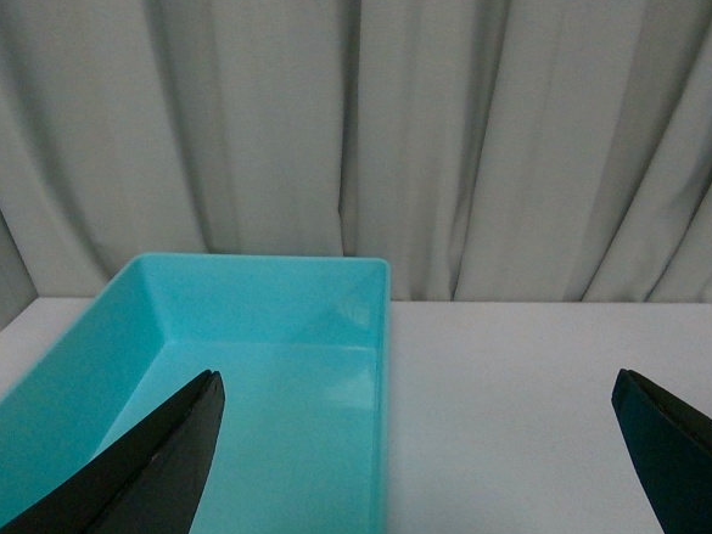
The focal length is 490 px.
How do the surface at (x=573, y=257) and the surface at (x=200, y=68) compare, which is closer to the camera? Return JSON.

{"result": "surface at (x=200, y=68)"}

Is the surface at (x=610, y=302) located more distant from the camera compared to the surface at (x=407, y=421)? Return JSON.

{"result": true}

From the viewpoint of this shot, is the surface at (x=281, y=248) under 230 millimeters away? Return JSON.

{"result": false}

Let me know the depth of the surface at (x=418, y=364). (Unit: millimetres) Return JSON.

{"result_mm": 477}

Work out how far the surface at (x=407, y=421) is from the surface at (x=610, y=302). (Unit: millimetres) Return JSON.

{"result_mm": 311}

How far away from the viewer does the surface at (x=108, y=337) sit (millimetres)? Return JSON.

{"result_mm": 406}

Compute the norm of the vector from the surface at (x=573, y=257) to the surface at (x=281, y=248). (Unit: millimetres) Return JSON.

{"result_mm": 319}

